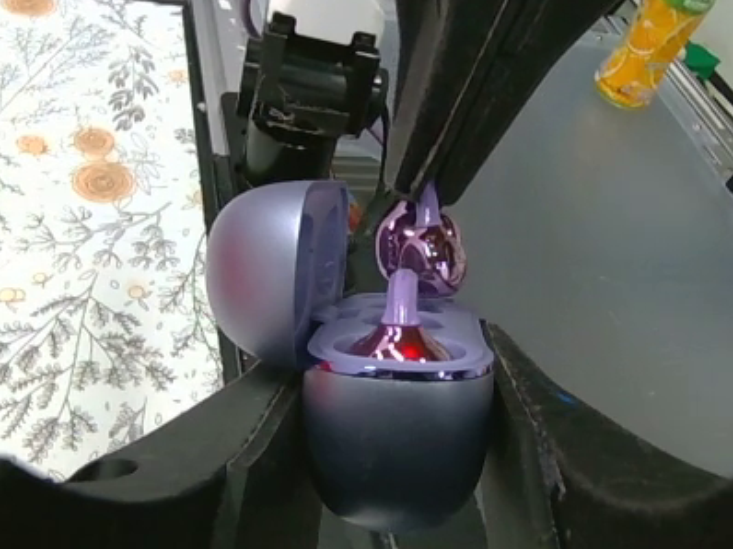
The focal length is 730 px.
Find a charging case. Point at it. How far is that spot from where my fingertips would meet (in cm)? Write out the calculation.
Where the fingertips would meet: at (402, 333), depth: about 14.9 cm
Charging case: at (396, 428), depth: about 9.3 cm
Forward = object depth - fingertip depth = 9.3 - 14.9 = -5.6 cm
Right of the fingertips: about 0.0 cm
Down from the fingertips: about 0.5 cm
Straight-line distance = sqrt(forward^2 + right^2 + down^2) = sqrt((-5.6)^2 + 0.0^2 + 0.5^2) = 5.6 cm
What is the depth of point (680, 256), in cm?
62.6
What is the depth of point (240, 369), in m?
0.422
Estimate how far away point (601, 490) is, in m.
0.061
